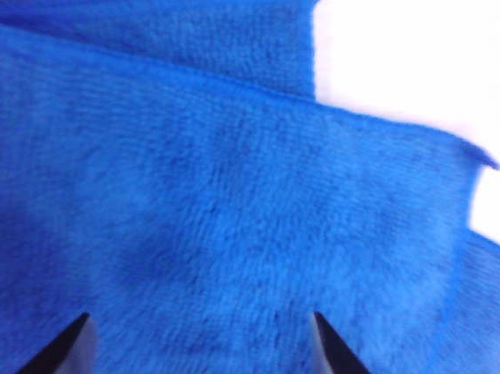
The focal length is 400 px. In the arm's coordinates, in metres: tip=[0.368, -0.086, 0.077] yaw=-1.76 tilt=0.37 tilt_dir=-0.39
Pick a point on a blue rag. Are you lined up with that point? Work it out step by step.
Blue rag: at (179, 200)
Where the gripper would land: (205, 272)
Gap right in the image ~ -0.007 m
Gap up in the image ~ 0.022 m
Image right, in the arm's axes = (cos(yaw), sin(yaw)) = (cos(-1.76), sin(-1.76)) = (-0.188, -0.982)
Image up, in the arm's axes = (-sin(yaw), cos(yaw)) = (0.982, -0.188)
Move = gap right * image right + gap up * image up = -0.007 * (-0.188, -0.982) + 0.022 * (0.982, -0.188) = (0.023, 0.003) m
Target = tip + move = (0.368, -0.086) + (0.023, 0.003) = (0.391, -0.083) m
Length of the move = sqrt(0.023**2 + 0.003**2) = 0.023 m
Lined up (within 0.02 m)? 0.023 >= 0.02, so no
